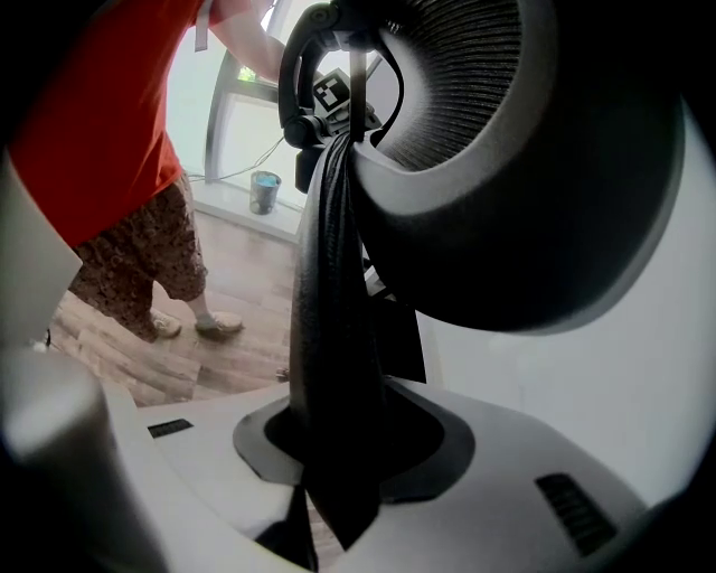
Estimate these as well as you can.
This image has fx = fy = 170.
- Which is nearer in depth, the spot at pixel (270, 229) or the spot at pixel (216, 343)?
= spot at pixel (216, 343)
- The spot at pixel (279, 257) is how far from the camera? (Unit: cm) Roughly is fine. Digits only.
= 121
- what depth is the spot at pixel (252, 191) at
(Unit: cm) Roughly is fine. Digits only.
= 106
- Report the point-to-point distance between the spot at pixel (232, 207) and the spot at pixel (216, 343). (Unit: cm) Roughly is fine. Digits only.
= 99
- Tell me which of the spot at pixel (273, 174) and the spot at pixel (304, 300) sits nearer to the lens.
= spot at pixel (304, 300)
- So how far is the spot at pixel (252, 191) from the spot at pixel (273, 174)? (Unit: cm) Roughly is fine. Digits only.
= 21
